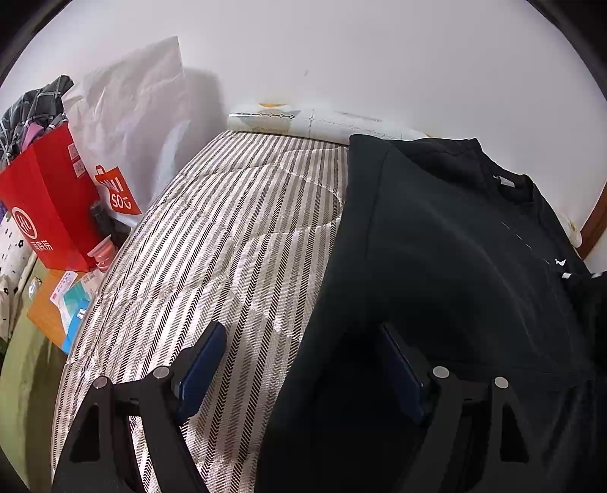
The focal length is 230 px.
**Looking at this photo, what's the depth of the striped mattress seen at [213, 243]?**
about 5.4 in

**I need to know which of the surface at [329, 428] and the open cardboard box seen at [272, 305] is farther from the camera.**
not in this picture

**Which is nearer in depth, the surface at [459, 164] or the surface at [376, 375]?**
the surface at [376, 375]

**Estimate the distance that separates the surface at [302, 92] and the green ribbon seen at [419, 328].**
not in the image

